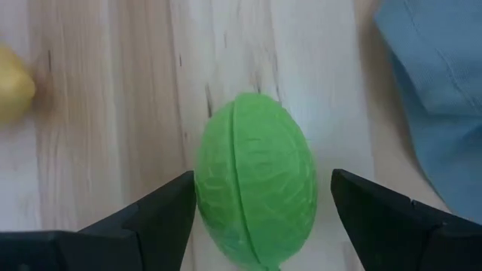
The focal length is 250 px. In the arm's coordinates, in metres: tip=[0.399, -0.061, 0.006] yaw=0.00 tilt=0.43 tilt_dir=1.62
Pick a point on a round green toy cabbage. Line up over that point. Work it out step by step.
Round green toy cabbage: pixel (256, 177)
Spot straight below the gripper: (265, 178)
Error right in the image: about -0.005 m
Error up in the image: about 0.003 m
Image right, in the arm's axes = (cos(yaw), sin(yaw)) = (cos(0.00), sin(0.00)) = (1.000, 0.000)
Image up, in the arm's axes = (-sin(yaw), cos(yaw)) = (0.000, 1.000)
Move = error right * image right + error up * image up = -0.005 * (1.000, 0.000) + 0.003 * (0.000, 1.000) = (-0.005, 0.003) m
New position = tip + move = (0.399, -0.061) + (-0.005, 0.003) = (0.394, -0.058) m
Length of the move = sqrt((-0.005)^2 + 0.003^2) = 0.006 m
Already lined up (within 0.02 m)? 0.006 < 0.02, so yes
